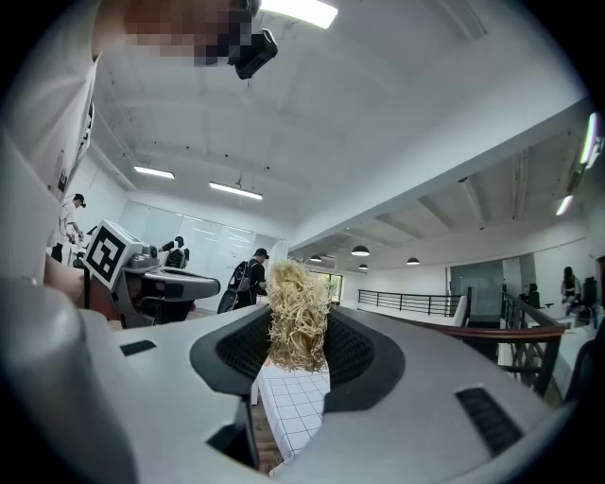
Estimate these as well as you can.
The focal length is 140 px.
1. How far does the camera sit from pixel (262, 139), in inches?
From where the picture was taken, pixel (262, 139) is about 101.1 in away.
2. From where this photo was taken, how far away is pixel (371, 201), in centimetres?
Pixel (371, 201) has a depth from the camera of 162.8 cm.
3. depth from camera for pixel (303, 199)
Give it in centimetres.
Relative to the camera, pixel (303, 199) sits at a depth of 416.3 cm.
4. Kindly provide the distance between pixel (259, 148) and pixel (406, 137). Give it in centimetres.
A straight line from pixel (259, 148) to pixel (406, 137) would be 275.0 cm long.
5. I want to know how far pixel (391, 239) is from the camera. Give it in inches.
From the lens, pixel (391, 239) is about 239.9 in away.
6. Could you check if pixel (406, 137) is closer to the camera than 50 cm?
No.
